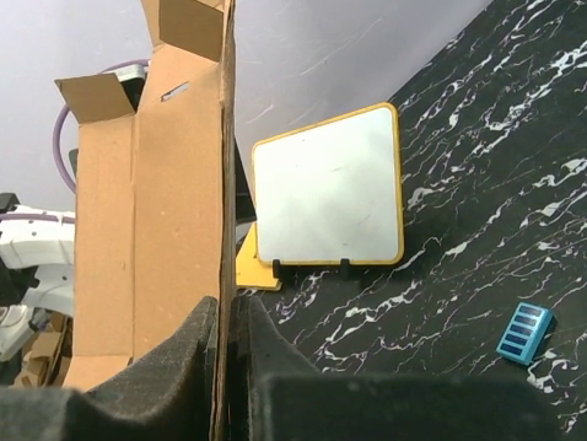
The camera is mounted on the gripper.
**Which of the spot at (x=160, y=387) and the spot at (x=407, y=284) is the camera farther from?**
the spot at (x=407, y=284)

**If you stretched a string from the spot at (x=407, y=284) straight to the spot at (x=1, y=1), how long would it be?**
about 71.3 centimeters

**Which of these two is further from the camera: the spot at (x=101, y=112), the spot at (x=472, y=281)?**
the spot at (x=472, y=281)

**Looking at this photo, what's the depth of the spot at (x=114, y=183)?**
about 33.0 centimeters

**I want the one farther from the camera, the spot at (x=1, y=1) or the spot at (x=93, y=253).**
the spot at (x=1, y=1)

